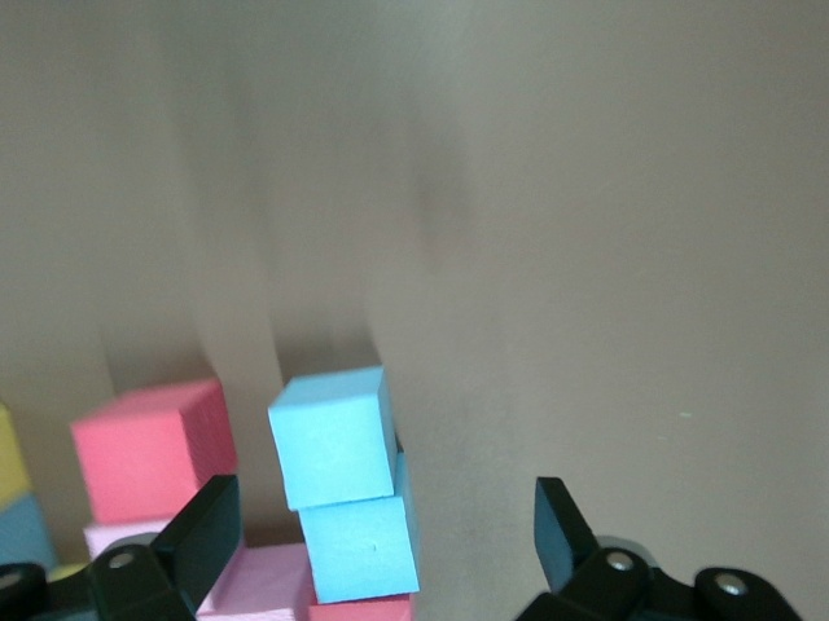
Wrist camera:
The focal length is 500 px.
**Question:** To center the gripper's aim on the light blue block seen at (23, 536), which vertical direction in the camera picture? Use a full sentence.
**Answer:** In the wrist camera image, pointing straight at the light blue block seen at (23, 536) requires the gripper to move down.

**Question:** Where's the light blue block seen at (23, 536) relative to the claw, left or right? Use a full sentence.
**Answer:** To reach the light blue block seen at (23, 536), the hand has to go left.

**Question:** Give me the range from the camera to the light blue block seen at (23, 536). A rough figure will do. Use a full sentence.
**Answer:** The light blue block seen at (23, 536) is at a depth of 13 inches.

